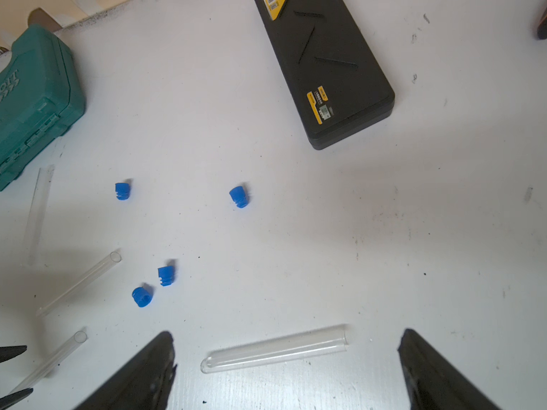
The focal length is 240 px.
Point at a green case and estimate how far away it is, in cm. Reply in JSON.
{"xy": [8, 118], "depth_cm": 38.2}
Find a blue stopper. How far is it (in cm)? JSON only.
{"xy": [238, 195], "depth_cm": 27.5}
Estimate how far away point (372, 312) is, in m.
0.219
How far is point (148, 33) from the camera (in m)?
0.417
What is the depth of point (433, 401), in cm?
7.6
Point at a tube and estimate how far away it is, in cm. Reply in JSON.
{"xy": [326, 341], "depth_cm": 22.5}
